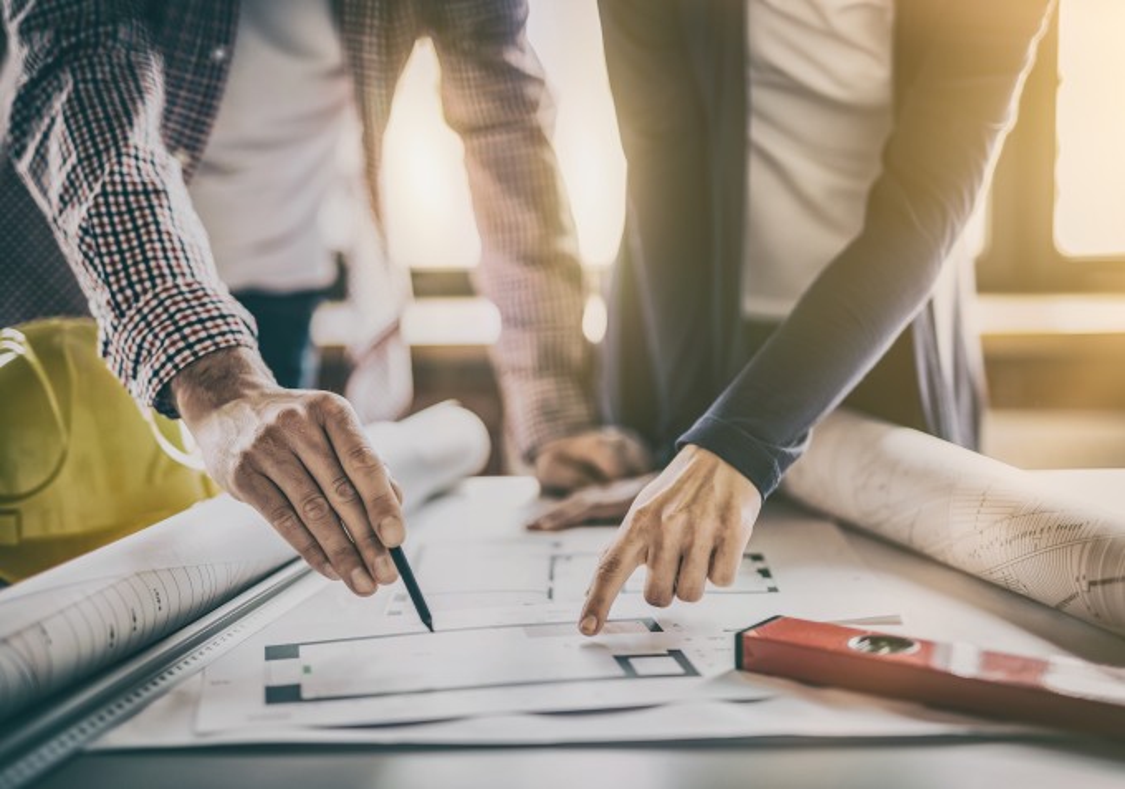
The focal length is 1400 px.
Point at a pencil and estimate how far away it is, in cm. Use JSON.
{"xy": [412, 586], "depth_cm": 92.7}
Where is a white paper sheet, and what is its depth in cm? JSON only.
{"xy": [589, 728], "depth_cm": 77.5}
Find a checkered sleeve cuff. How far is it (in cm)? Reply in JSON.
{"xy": [172, 338], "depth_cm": 97.9}
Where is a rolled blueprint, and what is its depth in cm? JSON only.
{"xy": [432, 450], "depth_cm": 136.0}
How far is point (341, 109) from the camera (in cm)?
157.2
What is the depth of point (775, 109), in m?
1.368
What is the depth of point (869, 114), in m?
1.298
